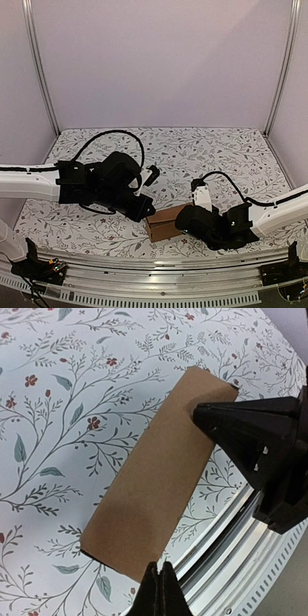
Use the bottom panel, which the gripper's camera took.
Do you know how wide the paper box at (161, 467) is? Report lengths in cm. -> 5.3 cm
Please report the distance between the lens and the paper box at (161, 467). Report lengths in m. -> 0.156 m
